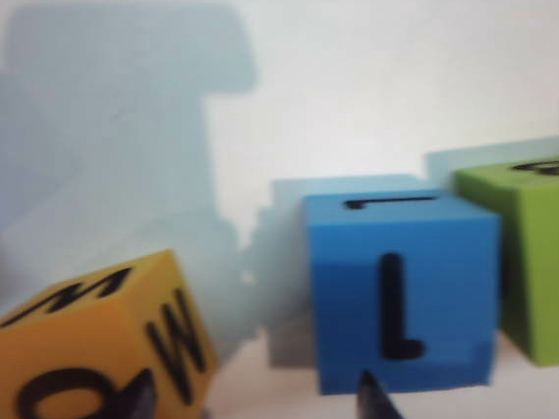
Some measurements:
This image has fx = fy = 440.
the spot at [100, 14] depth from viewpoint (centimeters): 15.9
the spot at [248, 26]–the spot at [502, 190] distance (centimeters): 10.0
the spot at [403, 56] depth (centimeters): 15.6
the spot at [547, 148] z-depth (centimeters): 15.9
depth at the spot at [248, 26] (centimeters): 15.7
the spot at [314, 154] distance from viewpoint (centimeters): 16.4
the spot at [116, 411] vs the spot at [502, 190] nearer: spot at [116, 411]
